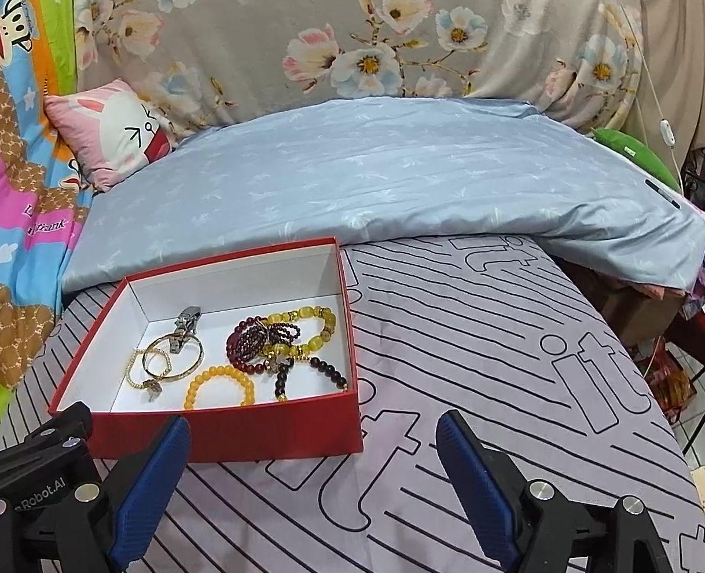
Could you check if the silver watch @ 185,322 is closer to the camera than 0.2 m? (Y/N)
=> N
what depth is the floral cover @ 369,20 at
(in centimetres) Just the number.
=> 85.7
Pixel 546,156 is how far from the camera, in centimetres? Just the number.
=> 65.4
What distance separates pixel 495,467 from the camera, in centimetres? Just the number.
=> 8.0
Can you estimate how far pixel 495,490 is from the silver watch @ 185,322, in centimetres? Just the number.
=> 32.2
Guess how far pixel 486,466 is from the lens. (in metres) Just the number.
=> 0.081
